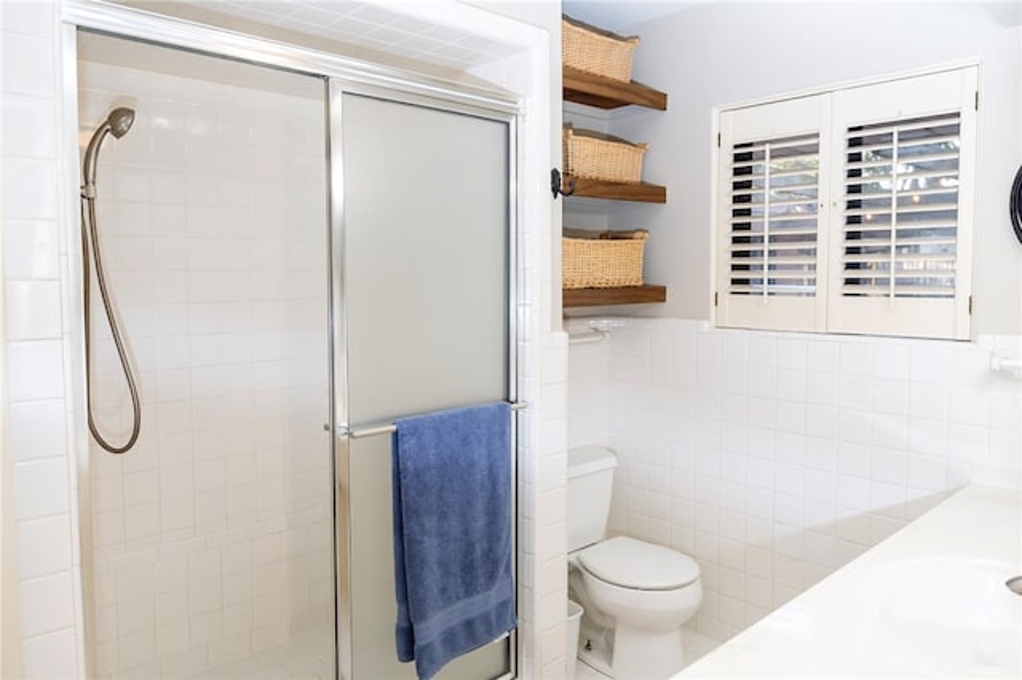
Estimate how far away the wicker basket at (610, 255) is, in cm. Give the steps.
Edge pixels: (562, 259), (644, 259)
True size ≈ 30.4 cm
Size in the image = 644 − 562 = 82 px
Focal length ≈ 750 px
Distance from the camera = focal length × true size / size in the image = 750 × 30.4 / 82 = 278.0 cm
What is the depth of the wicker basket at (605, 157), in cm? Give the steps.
Edge pixels: (562, 148), (643, 168)
True size ≈ 30.3 cm
Size in the image = √((643 − 562)² + (168 − 148)²) = 83 px
Distance from the camera = focal length × true size / size in the image = 750 × 30.3 / 83 = 273.8 cm
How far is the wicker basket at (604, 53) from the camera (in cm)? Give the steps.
Edge pixels: (561, 40), (633, 61)
True size ≈ 26.9 cm
Size in the image = √((633 − 561)² + (61 − 40)²) = 75 px
Distance from the camera = focal length × true size / size in the image = 750 × 26.9 / 75 = 269.0 cm
